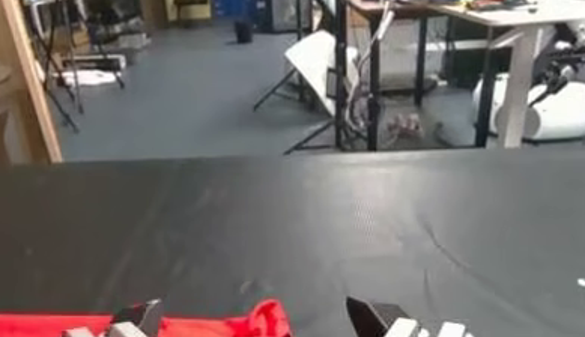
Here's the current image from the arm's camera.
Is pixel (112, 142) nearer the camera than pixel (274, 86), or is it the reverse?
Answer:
pixel (112, 142)
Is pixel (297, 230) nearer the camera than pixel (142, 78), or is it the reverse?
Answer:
pixel (297, 230)
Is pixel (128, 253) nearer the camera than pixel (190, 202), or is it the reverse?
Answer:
pixel (128, 253)
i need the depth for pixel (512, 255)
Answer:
40.9 cm
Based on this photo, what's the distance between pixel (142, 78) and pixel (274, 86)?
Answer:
133.4 cm
